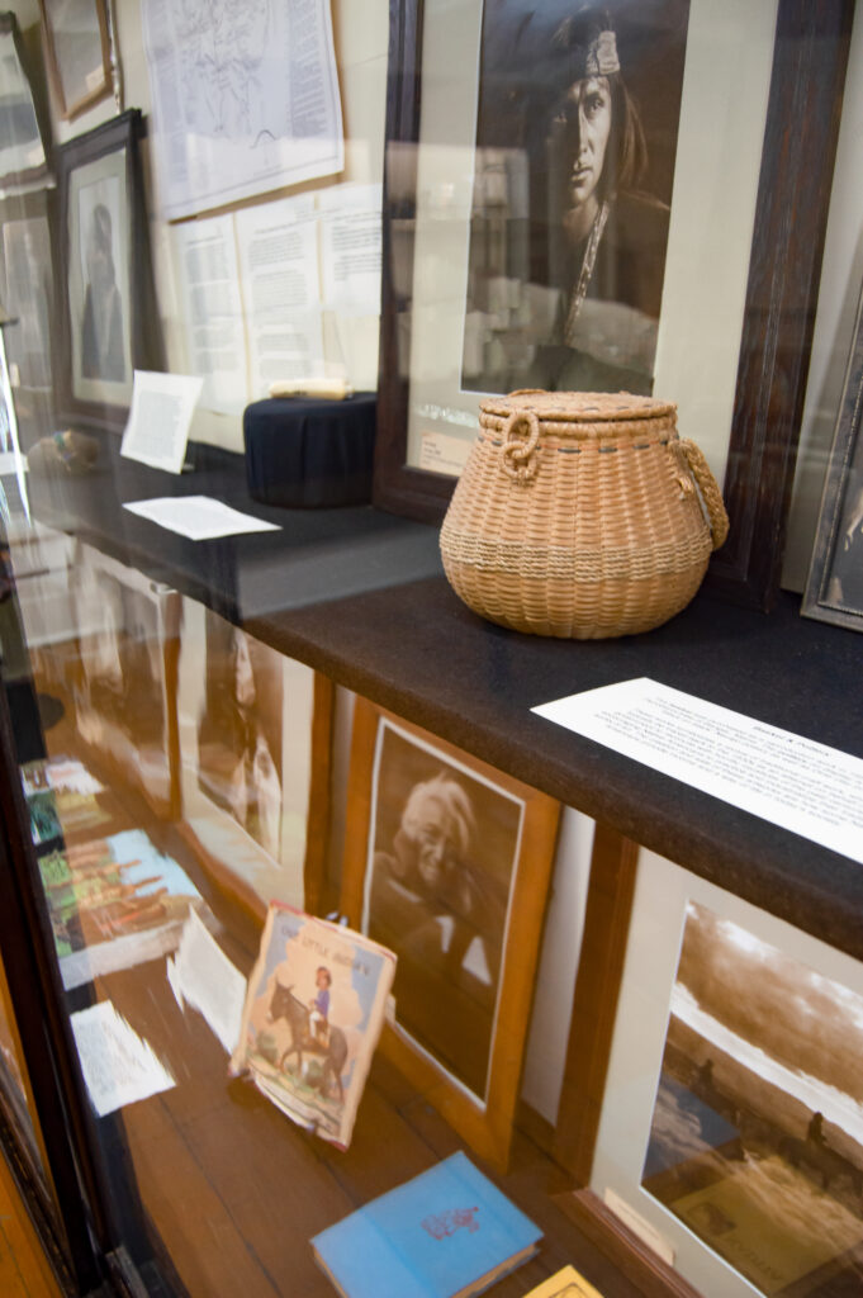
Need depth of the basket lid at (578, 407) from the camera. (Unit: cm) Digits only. 96.6
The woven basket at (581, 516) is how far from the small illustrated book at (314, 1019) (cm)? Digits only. 66.9
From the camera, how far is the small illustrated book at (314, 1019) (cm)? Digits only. 134.2
